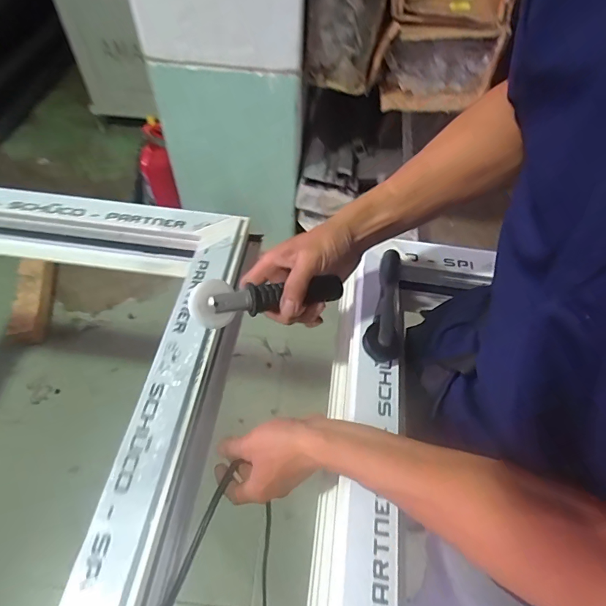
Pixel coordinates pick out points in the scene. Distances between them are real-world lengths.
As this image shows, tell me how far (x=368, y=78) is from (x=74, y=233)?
95.7cm

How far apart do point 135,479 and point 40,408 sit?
46.73 inches

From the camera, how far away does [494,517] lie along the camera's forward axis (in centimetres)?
28.9

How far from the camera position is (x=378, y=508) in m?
0.395

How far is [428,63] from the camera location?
118.2 cm

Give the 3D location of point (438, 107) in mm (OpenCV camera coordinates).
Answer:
(424, -614, 1290)

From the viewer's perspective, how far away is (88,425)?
1.344 m

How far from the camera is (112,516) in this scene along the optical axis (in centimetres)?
38.6

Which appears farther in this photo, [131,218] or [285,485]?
[131,218]

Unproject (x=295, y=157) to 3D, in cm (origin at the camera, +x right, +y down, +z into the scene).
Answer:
(-2.7, -50.7, 143.5)

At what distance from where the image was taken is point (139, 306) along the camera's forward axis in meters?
1.595

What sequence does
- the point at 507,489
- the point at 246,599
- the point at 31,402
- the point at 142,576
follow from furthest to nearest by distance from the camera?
1. the point at 31,402
2. the point at 246,599
3. the point at 142,576
4. the point at 507,489

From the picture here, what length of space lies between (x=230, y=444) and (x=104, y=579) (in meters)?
0.153

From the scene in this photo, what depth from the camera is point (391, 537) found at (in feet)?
1.254

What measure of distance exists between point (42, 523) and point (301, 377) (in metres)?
0.879

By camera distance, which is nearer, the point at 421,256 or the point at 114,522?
the point at 114,522

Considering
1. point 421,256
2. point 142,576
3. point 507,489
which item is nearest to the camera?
point 507,489

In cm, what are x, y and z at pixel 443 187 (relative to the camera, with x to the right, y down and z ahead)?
(14.4, -11.8, 42.2)

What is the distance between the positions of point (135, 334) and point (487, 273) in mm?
1373

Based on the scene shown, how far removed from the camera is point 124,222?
61.2cm

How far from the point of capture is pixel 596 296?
8.19 inches

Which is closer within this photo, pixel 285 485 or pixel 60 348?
pixel 285 485

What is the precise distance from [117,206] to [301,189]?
0.915 m
